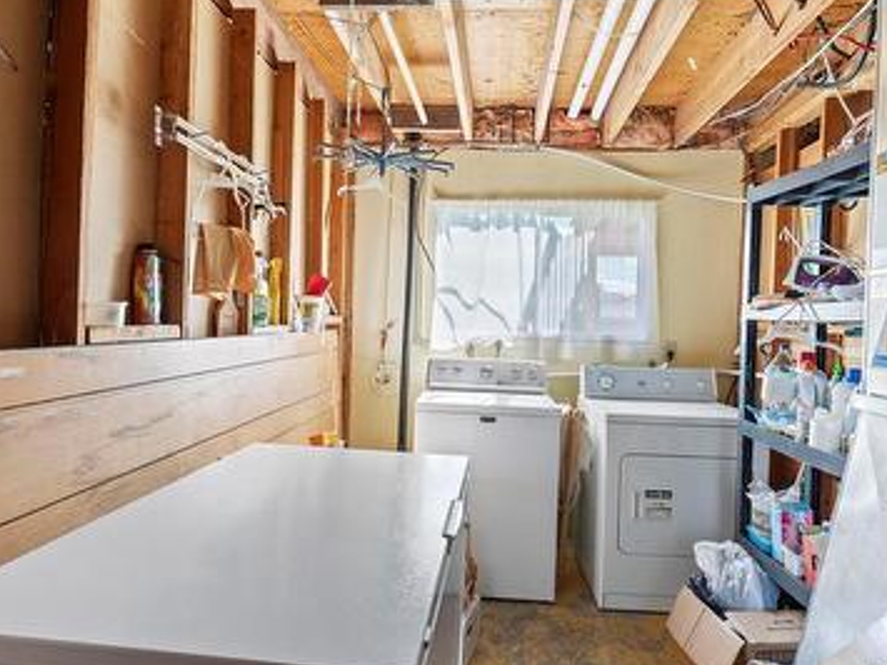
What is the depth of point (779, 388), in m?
2.330
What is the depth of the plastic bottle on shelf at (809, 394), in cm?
209.7
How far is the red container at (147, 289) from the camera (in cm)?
172.5
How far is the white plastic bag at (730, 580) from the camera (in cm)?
229.1
